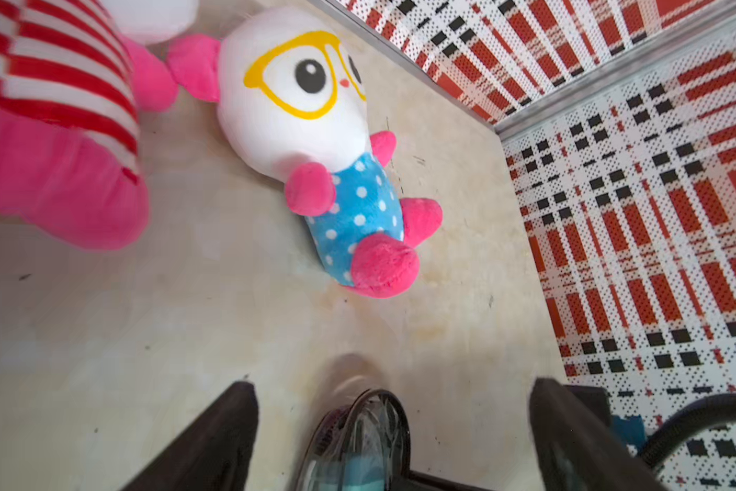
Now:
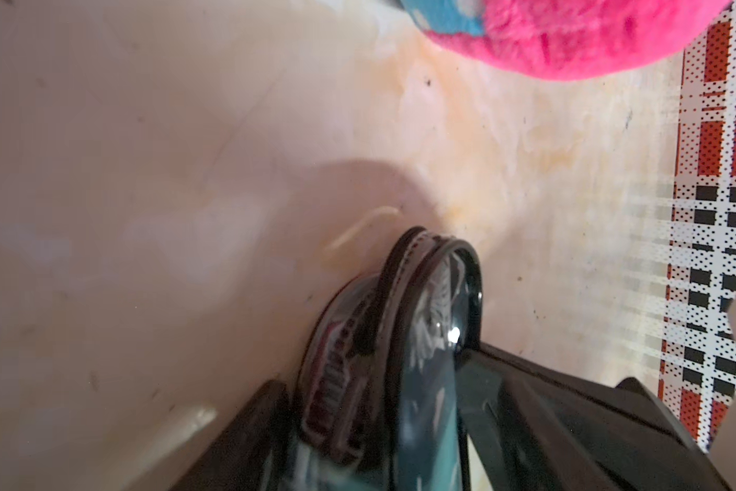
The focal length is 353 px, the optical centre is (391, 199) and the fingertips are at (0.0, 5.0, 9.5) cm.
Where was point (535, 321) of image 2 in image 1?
[437, 446]
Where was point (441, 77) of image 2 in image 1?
[351, 297]
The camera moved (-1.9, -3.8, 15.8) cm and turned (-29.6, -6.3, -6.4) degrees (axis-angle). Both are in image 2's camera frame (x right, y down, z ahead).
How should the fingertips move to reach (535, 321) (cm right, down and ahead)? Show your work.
In image 1: (437, 446)
Lens distortion: small, but non-square pixels can throw off triangulation
Depth ≈ 20.6 cm
Right of the camera ≈ 8.4 cm
Down from the camera ≈ 6.7 cm
Offset = (right, down, depth) - fingertips = (8.4, 6.7, 20.6) - (0.0, 5.0, 9.5) = (8.4, 1.7, 11.1) cm
Would closing now pinch that exact spot? no
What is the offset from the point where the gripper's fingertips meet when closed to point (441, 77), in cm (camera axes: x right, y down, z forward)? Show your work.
In image 1: (351, 297)
Lens distortion: small
With the camera's turn undone = (351, 297) rotated by (29.6, 6.3, 6.4) degrees = (391, 108)
Disparity in x = 391 - 441 = -50 px
Pixels from centre = 391 - 391 = 0 px
Depth = (focal length * move right - pixels from centre * move ahead) / disparity = (353 * (-1.9) - 0 * 15.8) / (-50) = (-670.7 - 0) / (-50) = -670.7 / (-50) = 13.4 cm
Right of the camera ≈ 1.9 cm
Down from the camera ≈ -4.3 cm
Offset = (right, down, depth) - fingertips = (1.9, -4.3, 13.4) - (0.0, 5.0, 9.5) = (1.9, -9.3, 3.9) cm
Would closing now pinch that exact spot? no
